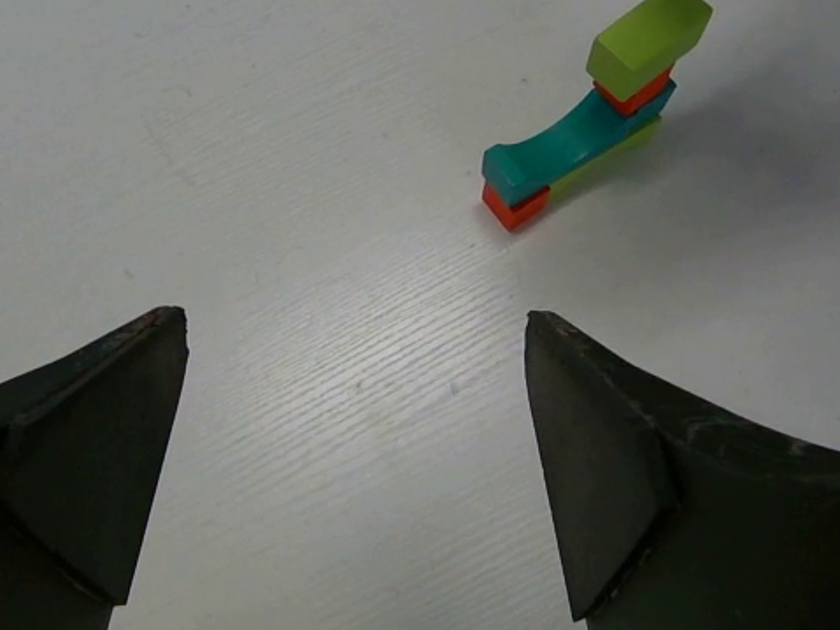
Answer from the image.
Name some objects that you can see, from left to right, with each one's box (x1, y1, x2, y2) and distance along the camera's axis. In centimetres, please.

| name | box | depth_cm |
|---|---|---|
| teal curved block | [482, 81, 677, 205] | 33.6 |
| red block | [482, 184, 549, 232] | 36.2 |
| red block | [593, 65, 673, 116] | 33.1 |

